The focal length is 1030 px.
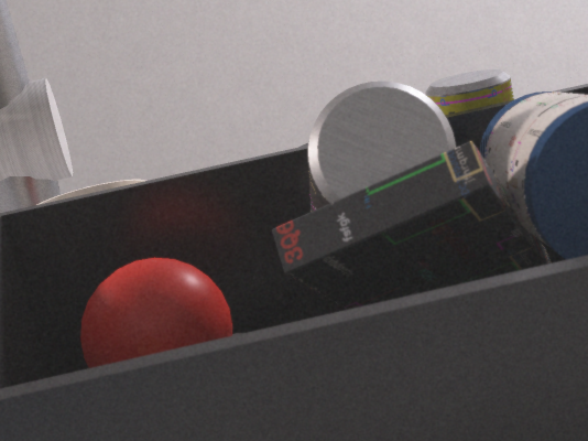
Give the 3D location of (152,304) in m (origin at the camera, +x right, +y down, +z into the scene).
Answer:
(-0.068, 0.041, 0.502)

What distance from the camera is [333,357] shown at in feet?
1.04

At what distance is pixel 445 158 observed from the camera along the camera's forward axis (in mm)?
397

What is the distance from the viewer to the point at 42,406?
31.9 centimetres

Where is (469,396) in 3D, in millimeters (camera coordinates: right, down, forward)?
(55, 55, 324)

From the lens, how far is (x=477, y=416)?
325 millimetres

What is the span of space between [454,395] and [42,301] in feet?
1.15

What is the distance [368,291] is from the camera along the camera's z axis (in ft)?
1.50

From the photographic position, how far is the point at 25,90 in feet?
3.09

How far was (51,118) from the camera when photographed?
0.93 meters

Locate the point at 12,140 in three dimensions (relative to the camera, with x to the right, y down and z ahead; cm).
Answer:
(-24.7, -7.0, 92.4)

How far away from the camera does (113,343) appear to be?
19.77 inches

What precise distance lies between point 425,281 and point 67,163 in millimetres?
565

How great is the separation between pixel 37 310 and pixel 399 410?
1.128ft

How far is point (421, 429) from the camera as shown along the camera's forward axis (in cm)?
32.6
